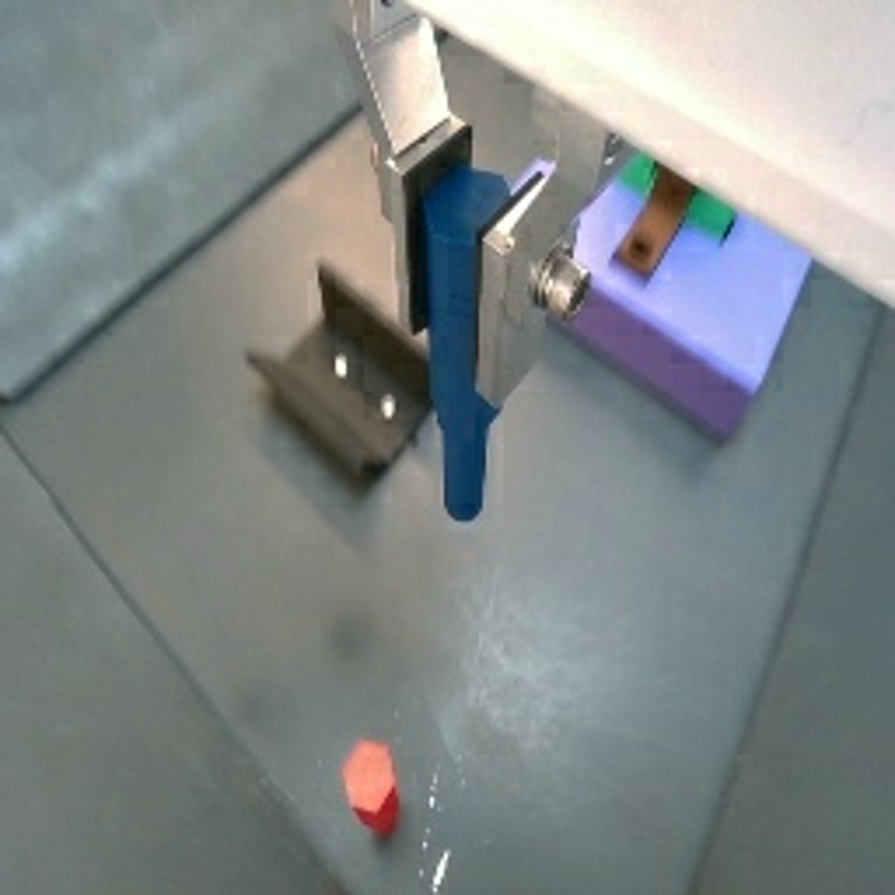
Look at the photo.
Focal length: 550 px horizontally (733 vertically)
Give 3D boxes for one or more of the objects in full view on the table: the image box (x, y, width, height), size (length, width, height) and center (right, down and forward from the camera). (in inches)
1. red hexagonal peg: [343, 741, 56, 95]; [0.9, 0.8, 3.9]; [-1.4, 5.3, 10.9] in
2. purple box: [563, 182, 248, 259]; [6.5, 5.3, 2.1]; [7.5, -3.8, 18.3] in
3. dark metal bracket: [248, 266, 182, 209]; [4.7, 3.5, 1.7]; [-3.2, -1.5, 16.8] in

